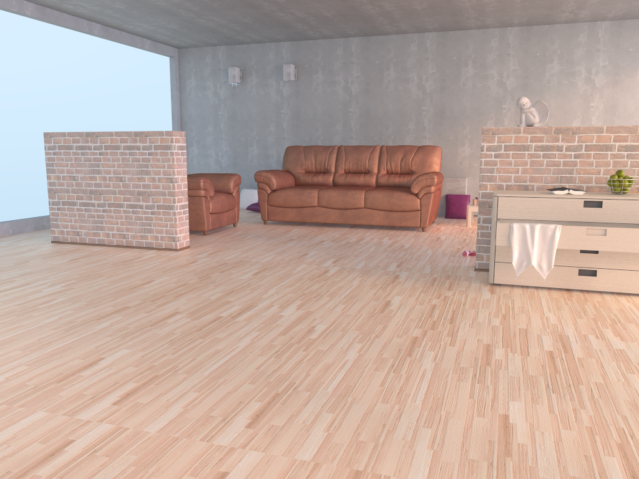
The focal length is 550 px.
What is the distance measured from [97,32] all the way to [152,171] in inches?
125

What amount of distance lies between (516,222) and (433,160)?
3126 millimetres

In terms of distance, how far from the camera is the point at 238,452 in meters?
1.64

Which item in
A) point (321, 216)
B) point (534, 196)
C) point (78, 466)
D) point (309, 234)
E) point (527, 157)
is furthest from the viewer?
point (321, 216)

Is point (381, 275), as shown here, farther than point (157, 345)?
Yes

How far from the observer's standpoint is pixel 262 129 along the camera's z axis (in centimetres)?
842

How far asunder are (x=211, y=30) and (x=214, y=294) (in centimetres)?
505

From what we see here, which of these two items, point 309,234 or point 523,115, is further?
point 309,234

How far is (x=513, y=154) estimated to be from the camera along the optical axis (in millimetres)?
3945

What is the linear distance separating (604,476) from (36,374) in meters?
2.04

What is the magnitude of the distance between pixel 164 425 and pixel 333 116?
265 inches

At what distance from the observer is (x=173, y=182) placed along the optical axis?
4.85 m

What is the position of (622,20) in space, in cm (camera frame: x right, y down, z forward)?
(369, -266, 674)

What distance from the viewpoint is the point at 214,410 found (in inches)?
75.1

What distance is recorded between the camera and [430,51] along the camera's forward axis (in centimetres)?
749

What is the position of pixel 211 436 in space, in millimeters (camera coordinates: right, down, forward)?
(-339, 617, 1734)

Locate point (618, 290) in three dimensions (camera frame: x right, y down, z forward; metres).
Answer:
(1.86, 0.32, 3.44)

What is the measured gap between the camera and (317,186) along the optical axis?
689 centimetres

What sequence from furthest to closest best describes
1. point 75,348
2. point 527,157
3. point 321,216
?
point 321,216
point 527,157
point 75,348

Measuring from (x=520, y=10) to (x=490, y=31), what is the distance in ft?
3.04

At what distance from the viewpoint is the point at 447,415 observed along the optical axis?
1872mm

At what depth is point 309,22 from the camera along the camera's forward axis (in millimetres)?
6870

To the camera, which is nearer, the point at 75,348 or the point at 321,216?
the point at 75,348
